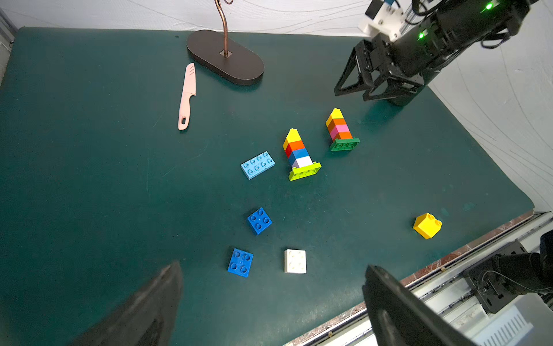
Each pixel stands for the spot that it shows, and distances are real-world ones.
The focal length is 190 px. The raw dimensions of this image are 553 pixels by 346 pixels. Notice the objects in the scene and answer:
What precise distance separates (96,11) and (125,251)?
0.535m

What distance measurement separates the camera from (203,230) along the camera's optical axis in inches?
12.73

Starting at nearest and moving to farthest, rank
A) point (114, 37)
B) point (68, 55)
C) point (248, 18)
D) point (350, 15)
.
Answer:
point (68, 55), point (114, 37), point (248, 18), point (350, 15)

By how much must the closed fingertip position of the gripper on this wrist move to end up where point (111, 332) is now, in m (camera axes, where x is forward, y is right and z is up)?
(-0.035, -0.051, 0.002)

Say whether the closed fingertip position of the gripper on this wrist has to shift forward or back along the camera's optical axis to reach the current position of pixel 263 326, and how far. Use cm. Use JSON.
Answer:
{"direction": "forward", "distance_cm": 18.6}

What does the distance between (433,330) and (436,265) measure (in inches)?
17.36

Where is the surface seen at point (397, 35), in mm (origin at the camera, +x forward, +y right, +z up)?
(305, 197, 195)

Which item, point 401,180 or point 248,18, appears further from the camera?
point 248,18

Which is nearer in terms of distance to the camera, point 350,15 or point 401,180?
point 401,180

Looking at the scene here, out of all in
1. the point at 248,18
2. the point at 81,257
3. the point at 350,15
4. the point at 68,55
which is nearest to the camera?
the point at 81,257

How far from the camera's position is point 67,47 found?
0.437m

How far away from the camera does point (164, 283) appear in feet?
0.276

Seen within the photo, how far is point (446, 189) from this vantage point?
18.55 inches

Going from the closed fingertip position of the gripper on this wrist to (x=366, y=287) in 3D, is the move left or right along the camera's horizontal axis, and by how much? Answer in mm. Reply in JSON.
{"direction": "right", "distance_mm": 46}

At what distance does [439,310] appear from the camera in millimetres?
343

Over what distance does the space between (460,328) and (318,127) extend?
1.438 ft

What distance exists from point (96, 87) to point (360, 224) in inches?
23.83

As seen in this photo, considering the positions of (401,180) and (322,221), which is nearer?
(322,221)

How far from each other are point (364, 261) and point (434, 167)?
33.0 centimetres

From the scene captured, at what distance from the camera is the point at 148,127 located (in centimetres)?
38.7

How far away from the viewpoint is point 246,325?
0.914 feet

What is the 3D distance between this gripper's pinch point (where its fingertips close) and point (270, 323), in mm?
251

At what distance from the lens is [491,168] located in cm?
54.0

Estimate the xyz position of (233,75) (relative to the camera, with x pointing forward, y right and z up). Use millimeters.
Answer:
(477, -99, 214)

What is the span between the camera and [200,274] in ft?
0.969

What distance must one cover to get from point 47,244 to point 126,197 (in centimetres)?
10.5

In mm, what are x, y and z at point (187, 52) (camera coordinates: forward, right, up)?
(506, -225, 283)
